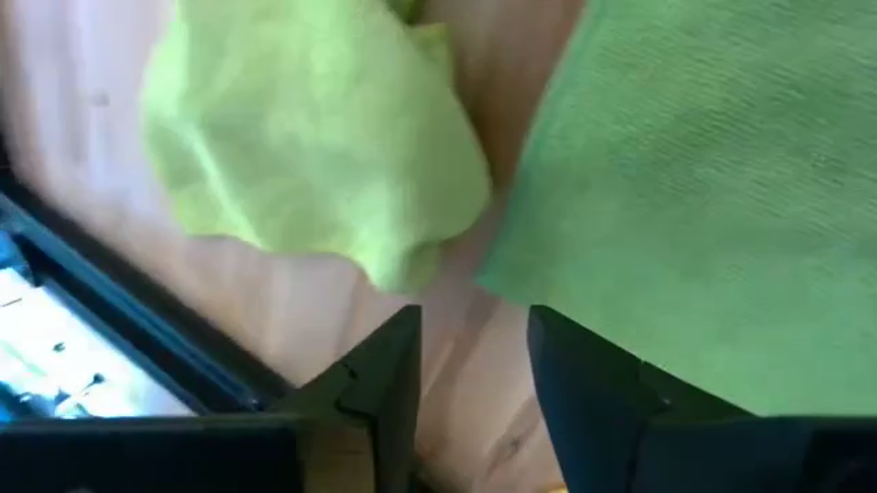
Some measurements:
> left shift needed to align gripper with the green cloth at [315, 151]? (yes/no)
Yes
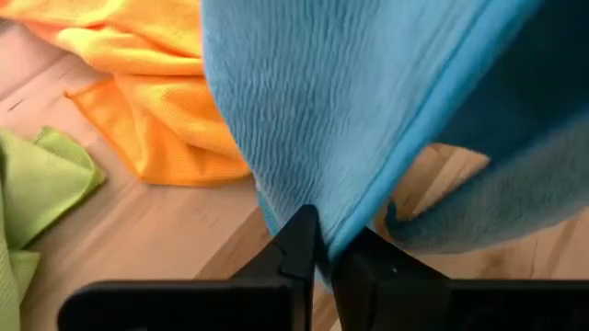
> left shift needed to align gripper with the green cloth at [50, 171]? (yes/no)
Yes
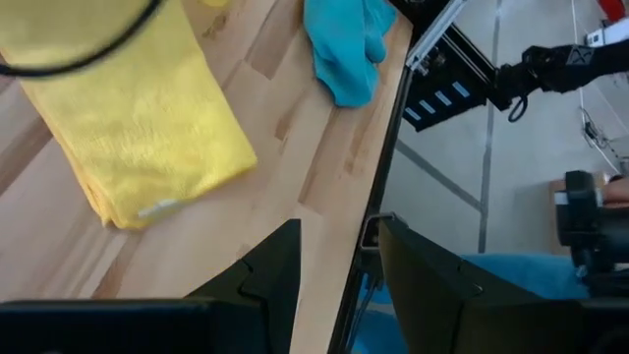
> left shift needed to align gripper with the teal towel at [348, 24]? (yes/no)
No
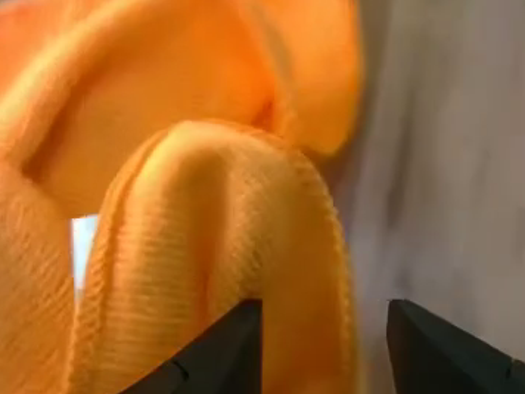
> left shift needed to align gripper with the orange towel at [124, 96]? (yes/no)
Yes
